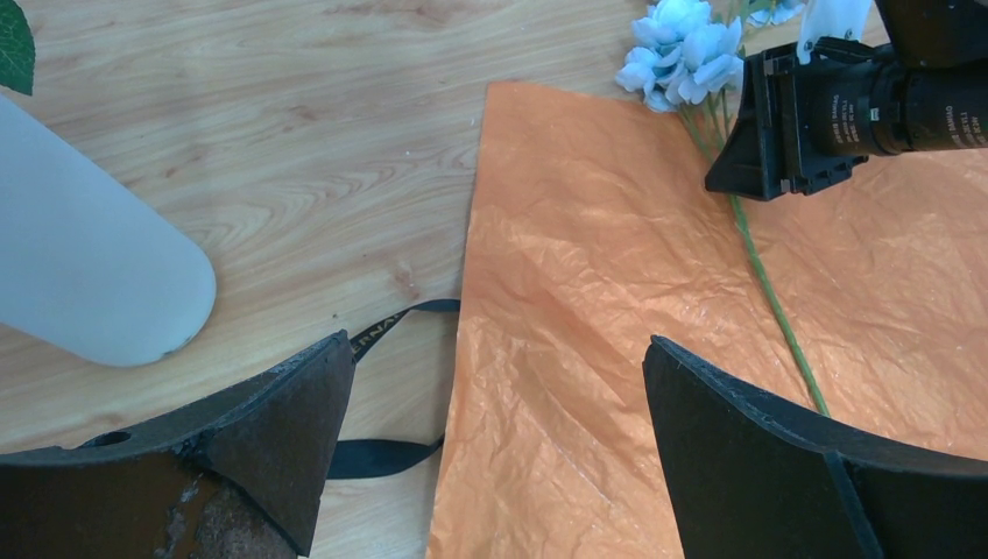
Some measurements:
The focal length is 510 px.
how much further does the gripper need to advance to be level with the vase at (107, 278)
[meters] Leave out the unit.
0.088
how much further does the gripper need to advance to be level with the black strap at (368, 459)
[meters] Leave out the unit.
0.037
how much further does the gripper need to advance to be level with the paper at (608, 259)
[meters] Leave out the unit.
0.187
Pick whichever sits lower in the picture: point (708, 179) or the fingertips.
The fingertips
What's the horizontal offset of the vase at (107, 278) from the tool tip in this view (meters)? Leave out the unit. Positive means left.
0.210
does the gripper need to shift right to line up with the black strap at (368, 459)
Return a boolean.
False
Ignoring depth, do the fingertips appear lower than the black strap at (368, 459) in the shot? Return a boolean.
False
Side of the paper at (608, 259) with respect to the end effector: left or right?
right
